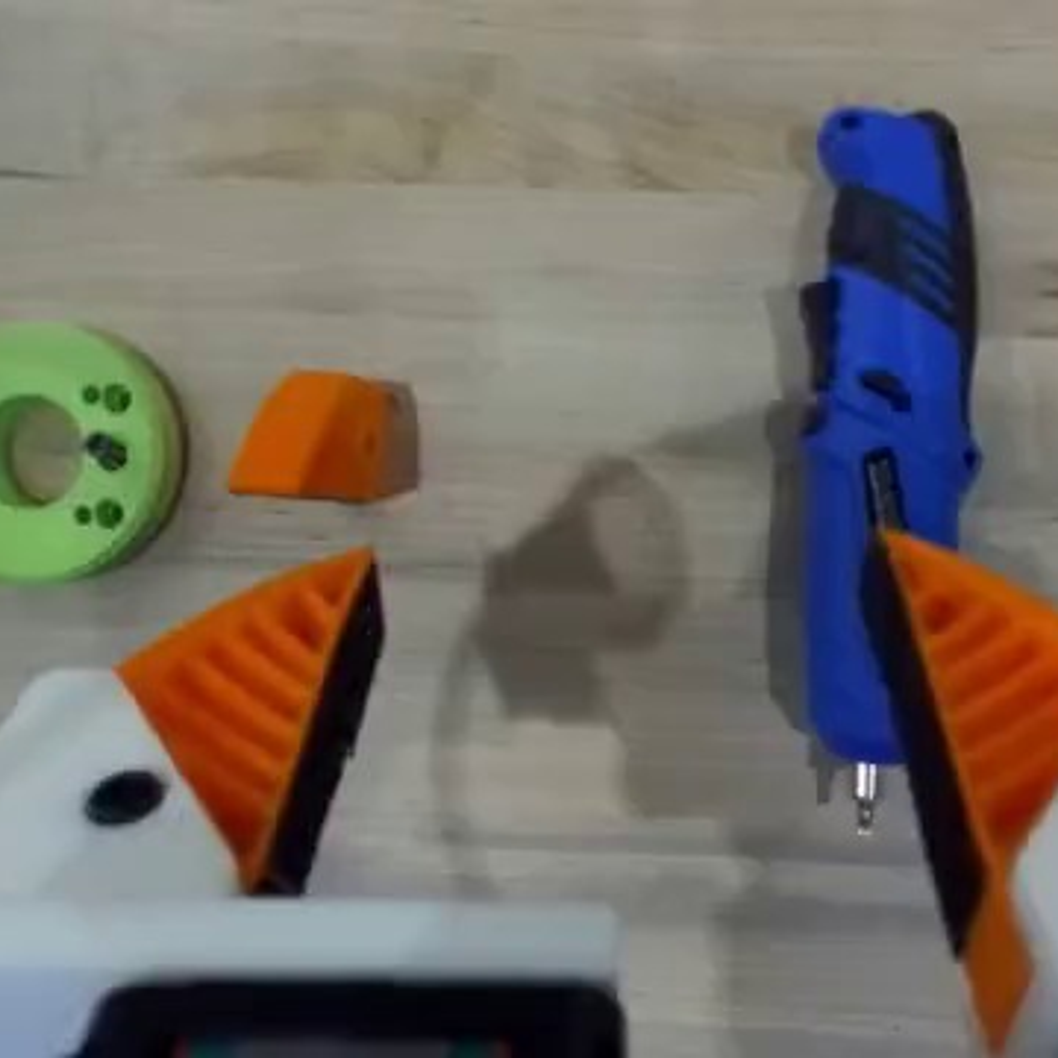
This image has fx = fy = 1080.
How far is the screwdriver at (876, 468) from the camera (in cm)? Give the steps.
Physical size ≈ 5.6 cm
Endpoints: (803, 468), (980, 468)
Size in the image = 980 - 803 = 177 px
Distance = focal length · physical size / size in the image = 1080 · 5.6 / 177 = 34.2 cm
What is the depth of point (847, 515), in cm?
32.8
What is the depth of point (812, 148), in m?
0.37
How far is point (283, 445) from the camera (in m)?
0.30
